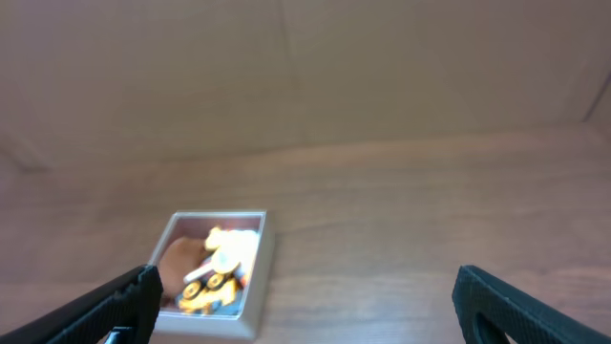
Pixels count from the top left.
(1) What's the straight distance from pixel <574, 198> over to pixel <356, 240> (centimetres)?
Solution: 43 cm
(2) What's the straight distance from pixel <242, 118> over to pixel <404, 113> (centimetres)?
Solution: 40 cm
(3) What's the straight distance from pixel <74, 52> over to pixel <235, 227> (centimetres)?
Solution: 53 cm
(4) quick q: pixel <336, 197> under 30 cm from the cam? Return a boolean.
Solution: False
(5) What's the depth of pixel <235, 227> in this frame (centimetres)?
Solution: 62 cm
